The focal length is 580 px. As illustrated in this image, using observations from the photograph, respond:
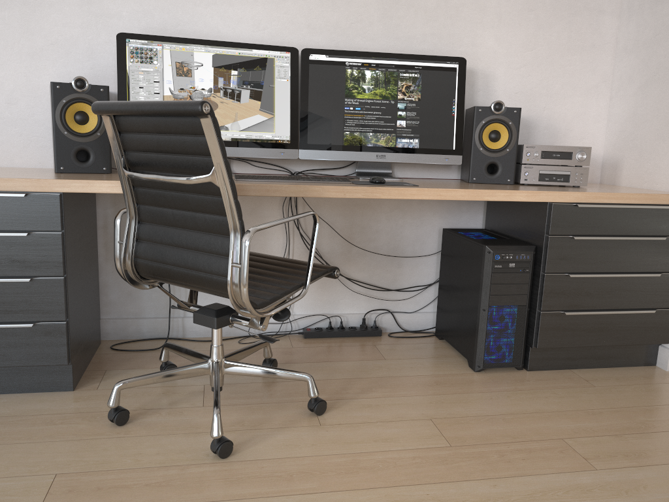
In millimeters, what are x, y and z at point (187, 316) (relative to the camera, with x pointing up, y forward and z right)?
(-296, 2638, -671)

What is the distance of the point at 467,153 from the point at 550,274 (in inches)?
26.1

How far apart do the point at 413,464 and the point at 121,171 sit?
124cm

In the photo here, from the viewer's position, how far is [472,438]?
1831 millimetres

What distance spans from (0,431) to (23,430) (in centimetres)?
7

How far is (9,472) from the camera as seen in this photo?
155cm

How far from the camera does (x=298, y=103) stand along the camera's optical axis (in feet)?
8.00

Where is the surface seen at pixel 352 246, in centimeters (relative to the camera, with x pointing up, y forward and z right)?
(2, 273, 8)

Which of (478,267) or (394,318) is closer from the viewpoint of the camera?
(478,267)

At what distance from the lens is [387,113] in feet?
8.16

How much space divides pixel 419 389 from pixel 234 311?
77cm

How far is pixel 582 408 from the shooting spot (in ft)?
6.79

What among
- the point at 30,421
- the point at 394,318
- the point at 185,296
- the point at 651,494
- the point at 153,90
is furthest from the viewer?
the point at 394,318

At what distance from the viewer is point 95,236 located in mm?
2410

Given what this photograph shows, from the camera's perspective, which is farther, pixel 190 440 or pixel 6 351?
pixel 6 351

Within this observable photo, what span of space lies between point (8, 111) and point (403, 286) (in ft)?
6.14

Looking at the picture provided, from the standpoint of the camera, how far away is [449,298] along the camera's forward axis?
263cm

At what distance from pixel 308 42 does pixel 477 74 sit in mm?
799

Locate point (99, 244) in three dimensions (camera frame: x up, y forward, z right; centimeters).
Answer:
(3, 250, -102)

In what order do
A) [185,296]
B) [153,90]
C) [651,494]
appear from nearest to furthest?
1. [651,494]
2. [153,90]
3. [185,296]

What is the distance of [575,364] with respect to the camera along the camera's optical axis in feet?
8.00

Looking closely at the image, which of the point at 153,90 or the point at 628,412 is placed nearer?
the point at 628,412

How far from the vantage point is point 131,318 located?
2.58 m
